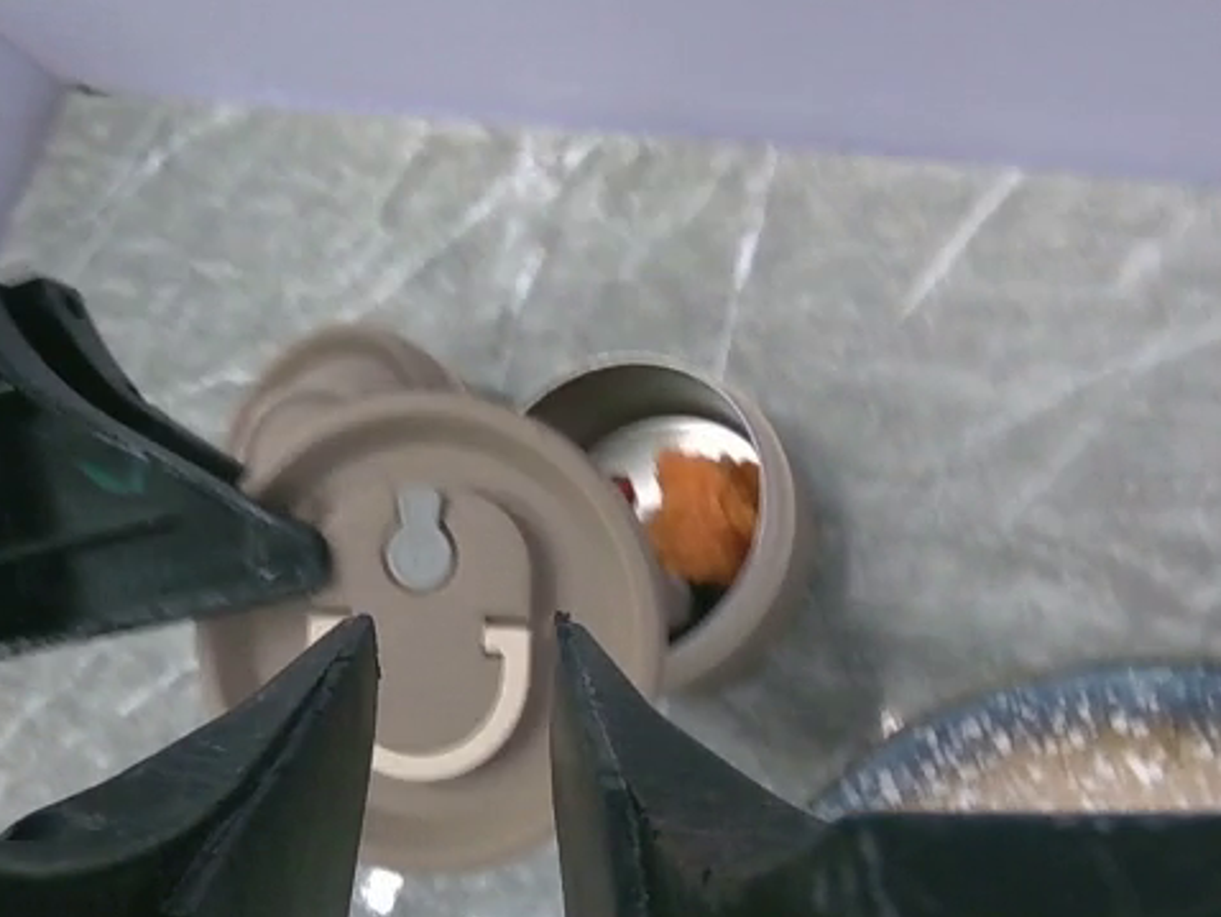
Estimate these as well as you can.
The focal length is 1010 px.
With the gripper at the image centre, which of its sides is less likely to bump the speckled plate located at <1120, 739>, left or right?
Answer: left
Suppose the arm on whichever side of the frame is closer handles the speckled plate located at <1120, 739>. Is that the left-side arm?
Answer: no
